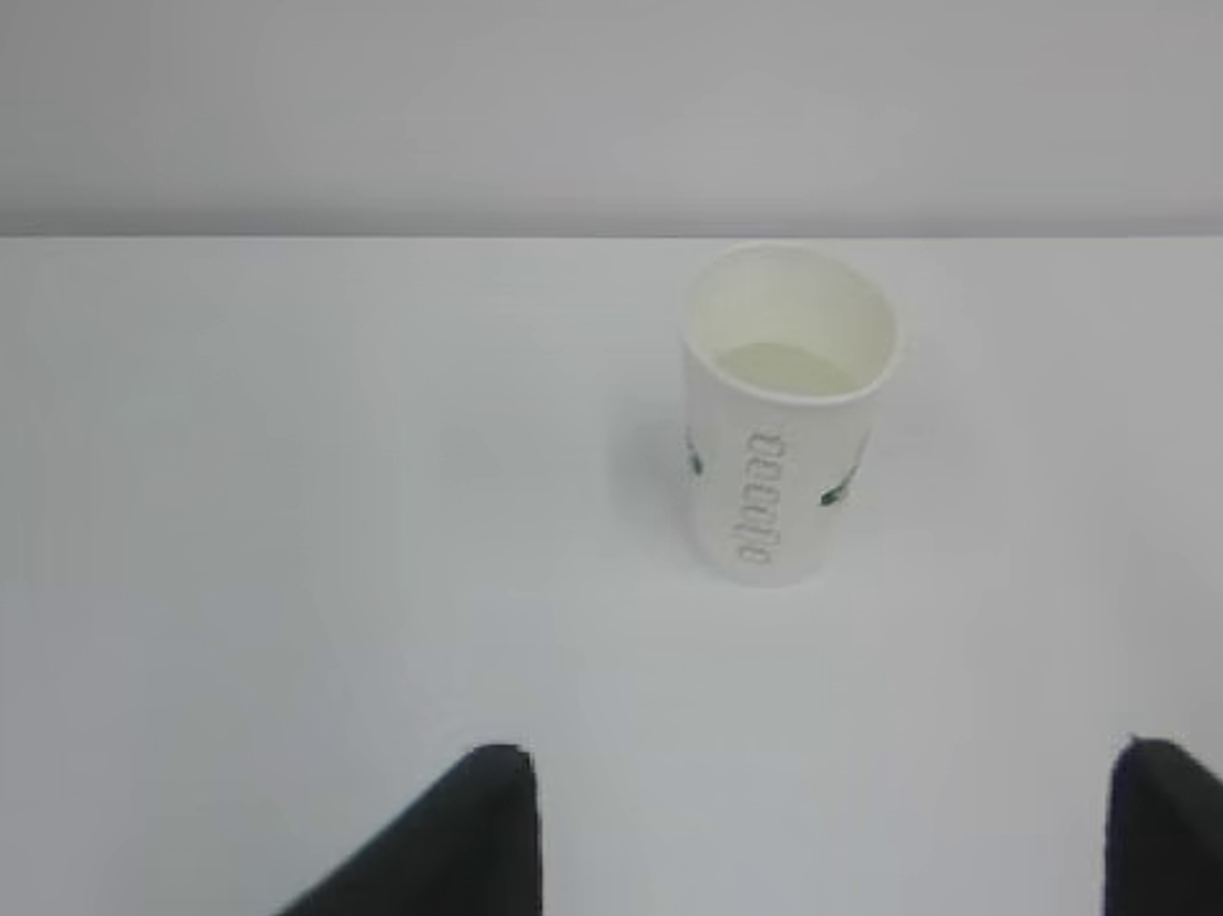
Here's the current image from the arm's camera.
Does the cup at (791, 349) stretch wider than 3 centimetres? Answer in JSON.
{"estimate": true}

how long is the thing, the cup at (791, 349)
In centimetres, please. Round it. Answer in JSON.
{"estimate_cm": 13}

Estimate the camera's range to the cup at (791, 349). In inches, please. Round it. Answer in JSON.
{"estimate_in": 19}

